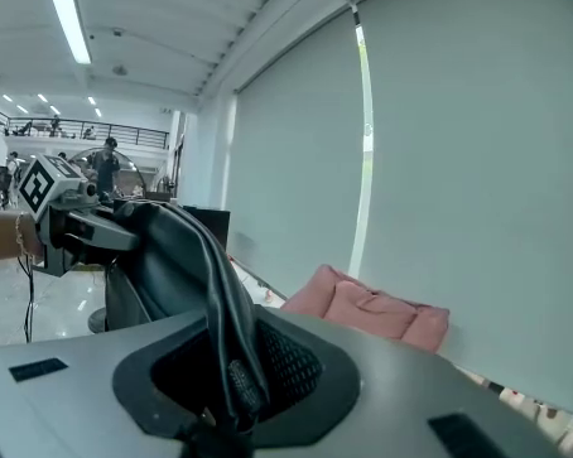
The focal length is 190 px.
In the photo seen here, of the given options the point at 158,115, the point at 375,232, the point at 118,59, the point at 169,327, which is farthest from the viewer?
the point at 158,115

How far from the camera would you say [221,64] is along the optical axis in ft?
5.91

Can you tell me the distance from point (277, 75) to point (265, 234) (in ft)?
4.92

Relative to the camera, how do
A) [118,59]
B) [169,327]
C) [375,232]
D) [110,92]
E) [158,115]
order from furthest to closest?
1. [158,115]
2. [110,92]
3. [118,59]
4. [375,232]
5. [169,327]

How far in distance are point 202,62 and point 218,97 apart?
1.774 ft

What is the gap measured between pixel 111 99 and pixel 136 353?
12.056 feet

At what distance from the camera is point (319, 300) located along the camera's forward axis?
3.005ft

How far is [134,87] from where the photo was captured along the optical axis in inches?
73.89

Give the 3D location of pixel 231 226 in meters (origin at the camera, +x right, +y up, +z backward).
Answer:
(-0.626, 0.024, -2.128)

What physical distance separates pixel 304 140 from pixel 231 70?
5.063 ft

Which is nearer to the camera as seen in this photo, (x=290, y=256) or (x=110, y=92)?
(x=290, y=256)

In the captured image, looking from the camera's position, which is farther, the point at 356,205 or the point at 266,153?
the point at 266,153

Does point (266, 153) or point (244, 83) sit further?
point (244, 83)

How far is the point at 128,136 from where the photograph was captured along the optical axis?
3.88m

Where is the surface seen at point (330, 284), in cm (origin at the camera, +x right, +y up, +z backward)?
(22.0, -27.4, -95.7)

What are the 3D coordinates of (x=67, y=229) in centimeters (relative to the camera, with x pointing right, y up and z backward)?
(-28.0, -0.8, -14.8)

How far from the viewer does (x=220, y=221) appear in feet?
4.84

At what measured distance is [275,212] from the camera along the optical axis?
153.6 cm

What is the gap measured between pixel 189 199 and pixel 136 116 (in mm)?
3846

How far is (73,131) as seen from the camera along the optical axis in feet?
9.08

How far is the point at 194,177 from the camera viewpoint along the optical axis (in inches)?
105.08

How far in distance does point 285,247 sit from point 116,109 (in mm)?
5876

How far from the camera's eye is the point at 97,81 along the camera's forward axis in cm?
145.6
